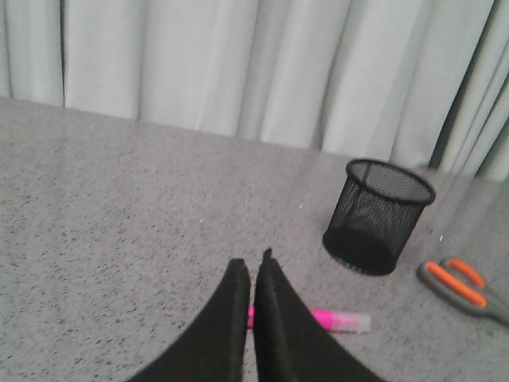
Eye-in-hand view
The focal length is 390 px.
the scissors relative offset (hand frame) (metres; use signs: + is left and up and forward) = (-0.223, -0.181, +0.225)
